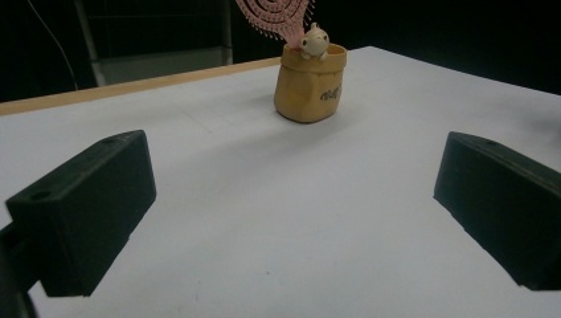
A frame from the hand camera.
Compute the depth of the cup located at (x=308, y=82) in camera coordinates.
12.3 inches.
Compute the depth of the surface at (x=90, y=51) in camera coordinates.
54.5 inches.
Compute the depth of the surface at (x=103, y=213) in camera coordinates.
2.6 inches.
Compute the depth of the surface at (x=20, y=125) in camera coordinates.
11.5 inches.
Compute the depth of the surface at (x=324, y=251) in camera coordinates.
7.4 inches.
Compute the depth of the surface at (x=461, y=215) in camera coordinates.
3.3 inches.
